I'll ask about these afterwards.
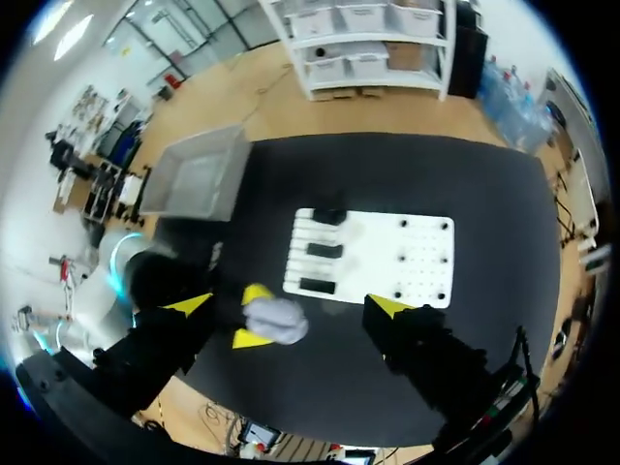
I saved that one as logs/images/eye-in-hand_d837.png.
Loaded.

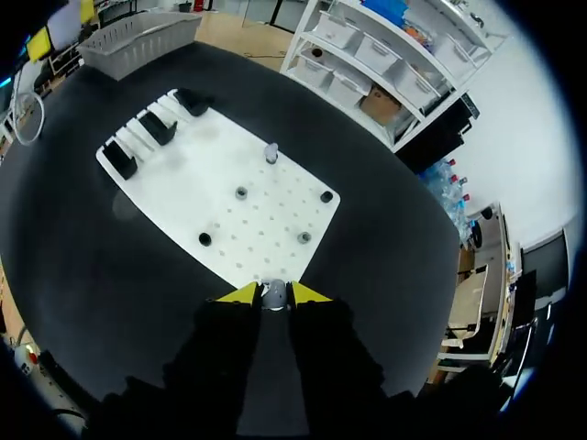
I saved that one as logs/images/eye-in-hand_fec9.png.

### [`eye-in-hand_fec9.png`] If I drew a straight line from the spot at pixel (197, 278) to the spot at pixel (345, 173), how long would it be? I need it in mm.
235

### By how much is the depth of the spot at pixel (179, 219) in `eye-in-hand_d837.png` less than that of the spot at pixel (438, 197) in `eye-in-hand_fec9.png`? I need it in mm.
645

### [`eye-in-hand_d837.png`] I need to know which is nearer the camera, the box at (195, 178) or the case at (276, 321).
case

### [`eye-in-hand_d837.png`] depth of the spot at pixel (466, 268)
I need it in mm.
263

